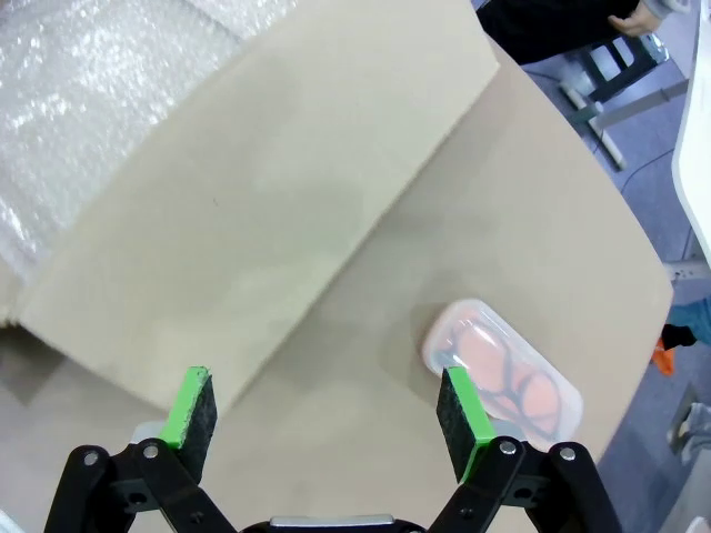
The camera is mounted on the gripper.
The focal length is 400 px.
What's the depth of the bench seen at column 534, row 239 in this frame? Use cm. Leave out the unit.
32.2

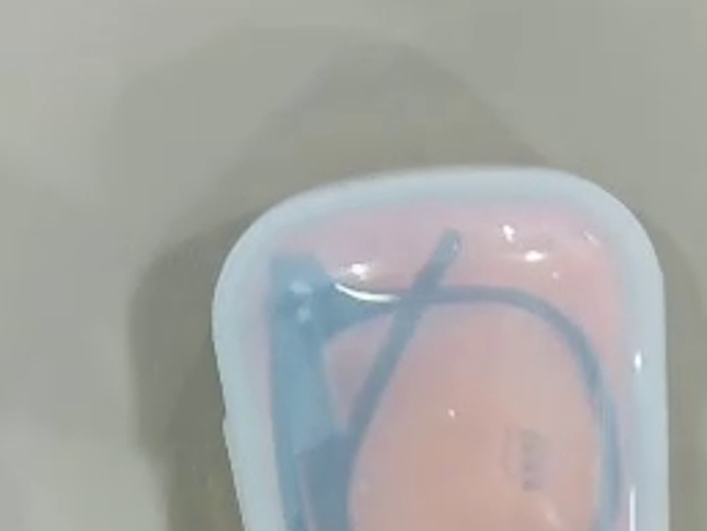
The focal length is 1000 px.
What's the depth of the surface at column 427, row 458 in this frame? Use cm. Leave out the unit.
15.0

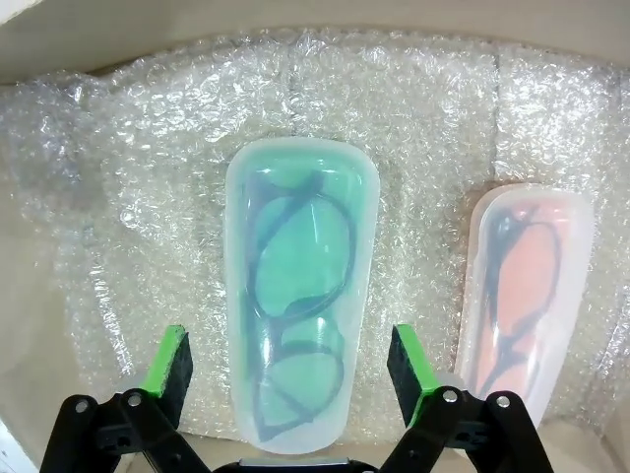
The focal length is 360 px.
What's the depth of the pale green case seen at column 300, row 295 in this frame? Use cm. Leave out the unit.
15.9

